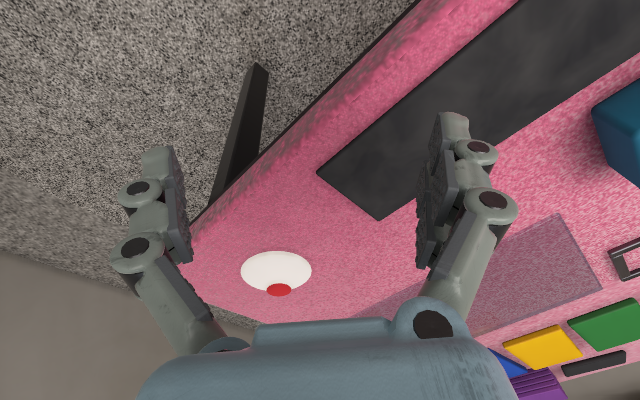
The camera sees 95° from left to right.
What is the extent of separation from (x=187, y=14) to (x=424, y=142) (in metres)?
0.855

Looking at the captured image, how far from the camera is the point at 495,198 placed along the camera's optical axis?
0.289ft

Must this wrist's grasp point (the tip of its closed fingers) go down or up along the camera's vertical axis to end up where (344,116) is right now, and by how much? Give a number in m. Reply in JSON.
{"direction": "up", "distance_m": 0.048}

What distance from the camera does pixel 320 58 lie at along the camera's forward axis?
0.921 metres

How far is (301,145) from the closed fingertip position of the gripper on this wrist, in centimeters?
12.0

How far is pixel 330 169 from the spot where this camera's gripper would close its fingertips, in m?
0.127

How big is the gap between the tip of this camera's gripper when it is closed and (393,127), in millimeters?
129

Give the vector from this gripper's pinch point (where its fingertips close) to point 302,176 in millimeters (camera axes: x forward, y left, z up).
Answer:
(136, 9, 1)

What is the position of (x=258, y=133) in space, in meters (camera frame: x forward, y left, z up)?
(0.650, 0.135, 0.146)

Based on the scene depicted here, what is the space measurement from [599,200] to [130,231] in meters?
0.450

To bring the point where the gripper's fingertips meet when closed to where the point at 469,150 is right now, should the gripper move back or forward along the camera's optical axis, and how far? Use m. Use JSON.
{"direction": "back", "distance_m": 0.036}

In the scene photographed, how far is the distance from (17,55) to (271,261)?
41.87 inches

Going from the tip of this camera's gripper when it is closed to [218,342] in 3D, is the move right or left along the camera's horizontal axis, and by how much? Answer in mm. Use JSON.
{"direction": "left", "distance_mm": 17}

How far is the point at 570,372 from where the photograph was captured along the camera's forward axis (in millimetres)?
763

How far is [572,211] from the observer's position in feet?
1.138

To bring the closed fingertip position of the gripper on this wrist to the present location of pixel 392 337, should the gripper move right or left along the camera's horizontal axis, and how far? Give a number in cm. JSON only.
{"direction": "right", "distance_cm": 2.1}

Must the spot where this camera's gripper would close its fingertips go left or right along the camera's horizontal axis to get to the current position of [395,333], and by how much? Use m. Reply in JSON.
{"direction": "right", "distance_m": 0.022}

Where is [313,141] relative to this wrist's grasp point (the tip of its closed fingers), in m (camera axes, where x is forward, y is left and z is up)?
(0.112, -0.002, 0.030)

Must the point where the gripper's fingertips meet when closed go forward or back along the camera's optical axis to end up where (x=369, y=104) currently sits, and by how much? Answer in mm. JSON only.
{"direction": "forward", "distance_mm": 93}

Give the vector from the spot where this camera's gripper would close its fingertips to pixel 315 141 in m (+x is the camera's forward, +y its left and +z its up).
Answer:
(0.112, -0.003, 0.030)
